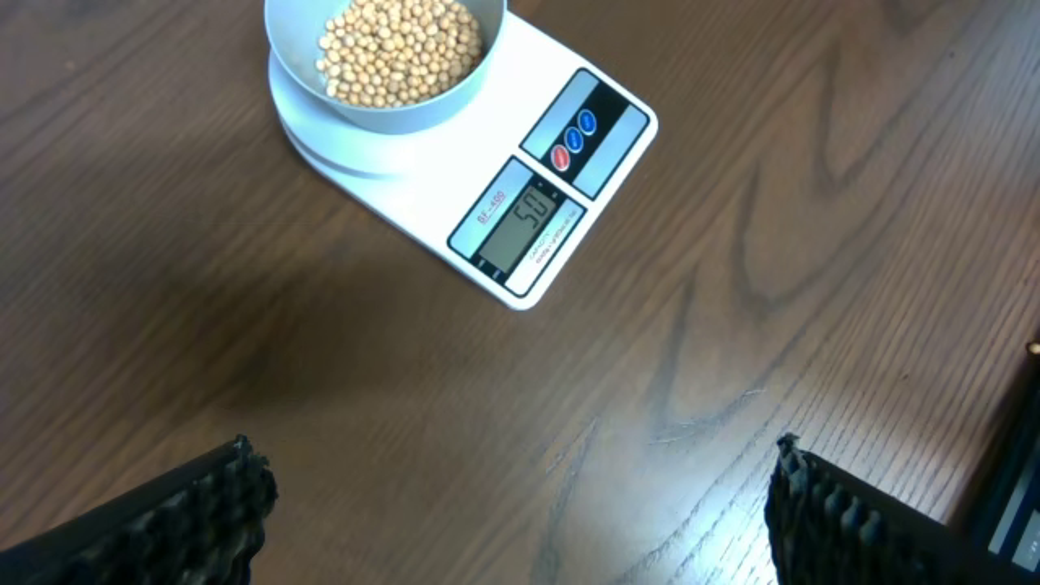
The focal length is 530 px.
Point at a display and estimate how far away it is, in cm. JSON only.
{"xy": [522, 225], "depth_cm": 30.6}
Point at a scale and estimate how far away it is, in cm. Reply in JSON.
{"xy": [496, 184], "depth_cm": 30.7}
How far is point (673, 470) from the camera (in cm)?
29.8
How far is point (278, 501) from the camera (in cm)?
28.7
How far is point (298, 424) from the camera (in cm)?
29.6
